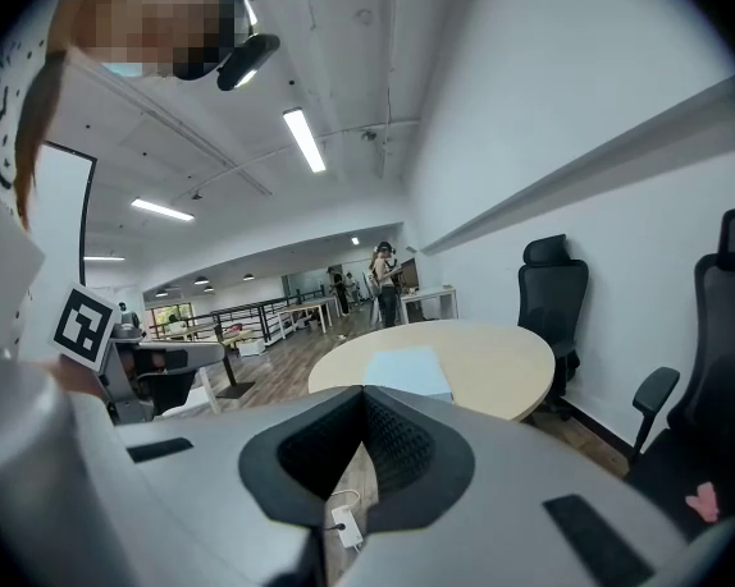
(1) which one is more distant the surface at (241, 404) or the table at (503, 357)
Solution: surface at (241, 404)
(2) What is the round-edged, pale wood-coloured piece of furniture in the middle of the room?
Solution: A table
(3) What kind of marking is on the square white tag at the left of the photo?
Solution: It has a blocky black-and-white pattern, like a fiducial marker.
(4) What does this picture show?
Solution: A wide-angle view past a grey and black gripper shows an office-like room with a pale table, black chairs, white walls and a few people in the background.
